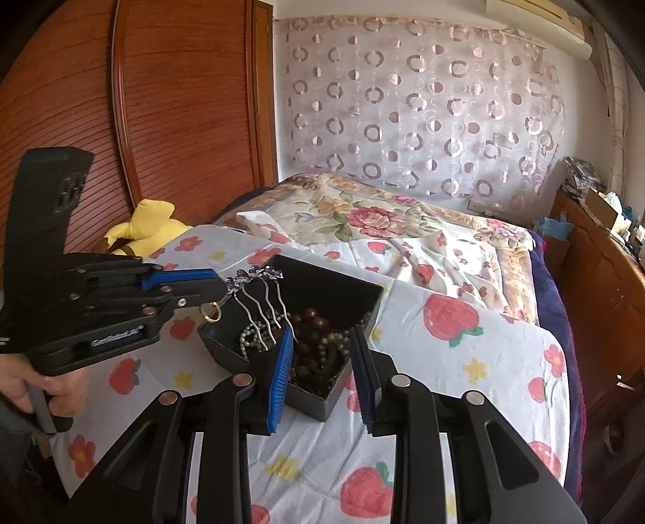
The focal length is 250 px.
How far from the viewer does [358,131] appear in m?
1.74

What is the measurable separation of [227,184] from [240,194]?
114 millimetres

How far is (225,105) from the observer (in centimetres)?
88.7

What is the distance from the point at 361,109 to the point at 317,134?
458 mm

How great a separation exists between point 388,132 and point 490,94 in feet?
2.94

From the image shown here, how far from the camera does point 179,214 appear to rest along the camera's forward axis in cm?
89.0

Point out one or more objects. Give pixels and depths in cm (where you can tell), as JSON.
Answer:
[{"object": "yellow plush toy", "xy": [149, 226], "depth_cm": 58.0}, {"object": "black open box", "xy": [323, 282], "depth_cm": 26.0}, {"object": "white sheet", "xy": [464, 355], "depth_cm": 22.9}, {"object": "bed", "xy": [548, 296]}]

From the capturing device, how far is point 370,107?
158.3 cm

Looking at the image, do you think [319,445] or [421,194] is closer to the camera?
[319,445]

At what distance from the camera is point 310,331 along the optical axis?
22.8 cm

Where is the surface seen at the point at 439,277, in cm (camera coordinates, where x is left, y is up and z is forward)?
(-35.7, -1.8, 69.1)

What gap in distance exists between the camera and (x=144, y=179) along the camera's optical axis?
26.79 inches

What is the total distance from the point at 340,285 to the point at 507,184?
6.374 feet

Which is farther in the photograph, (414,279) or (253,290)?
(414,279)

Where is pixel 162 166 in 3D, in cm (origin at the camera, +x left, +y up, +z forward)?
(59.8, 39.7, 73.5)

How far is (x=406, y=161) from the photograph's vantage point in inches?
68.08

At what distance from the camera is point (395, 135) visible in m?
1.64

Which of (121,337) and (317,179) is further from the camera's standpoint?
(317,179)
